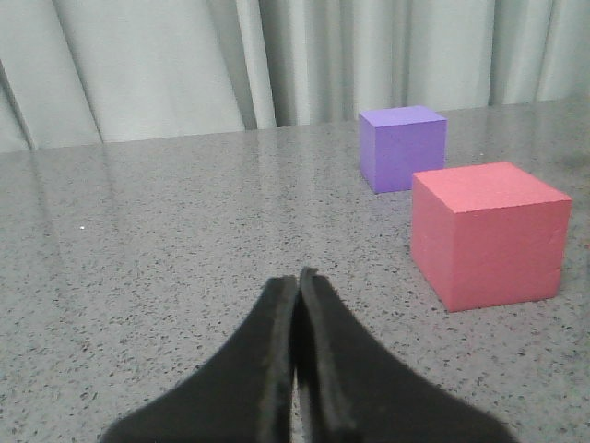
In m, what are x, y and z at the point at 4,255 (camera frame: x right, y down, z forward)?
(-0.221, 0.041, 0.345)

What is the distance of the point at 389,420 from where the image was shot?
0.06 m

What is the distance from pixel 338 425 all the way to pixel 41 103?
64.8cm

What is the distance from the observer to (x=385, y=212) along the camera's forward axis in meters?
0.36

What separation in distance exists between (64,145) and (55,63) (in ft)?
0.36

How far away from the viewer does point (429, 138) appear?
1.241 feet

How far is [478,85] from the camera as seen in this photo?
2.108ft

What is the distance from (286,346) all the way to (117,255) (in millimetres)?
277

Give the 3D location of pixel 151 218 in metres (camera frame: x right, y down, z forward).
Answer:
(-0.123, 0.015, 0.385)

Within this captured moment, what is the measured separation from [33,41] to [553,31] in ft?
2.23

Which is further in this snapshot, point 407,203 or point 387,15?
point 387,15

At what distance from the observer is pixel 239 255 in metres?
0.32

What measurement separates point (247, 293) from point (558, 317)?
0.17 meters

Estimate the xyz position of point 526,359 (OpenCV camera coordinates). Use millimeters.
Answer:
(105, 72, 207)

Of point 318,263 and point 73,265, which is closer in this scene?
point 318,263

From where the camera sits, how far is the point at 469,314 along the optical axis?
0.24 meters

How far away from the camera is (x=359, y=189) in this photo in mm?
404

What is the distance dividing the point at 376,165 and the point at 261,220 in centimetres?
10.9

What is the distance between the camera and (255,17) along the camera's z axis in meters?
0.58

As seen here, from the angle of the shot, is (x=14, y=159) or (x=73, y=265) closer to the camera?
(x=73, y=265)

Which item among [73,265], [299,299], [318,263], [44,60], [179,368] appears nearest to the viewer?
[299,299]

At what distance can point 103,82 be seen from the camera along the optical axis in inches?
23.57

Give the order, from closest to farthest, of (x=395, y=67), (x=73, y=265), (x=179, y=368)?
1. (x=179, y=368)
2. (x=73, y=265)
3. (x=395, y=67)
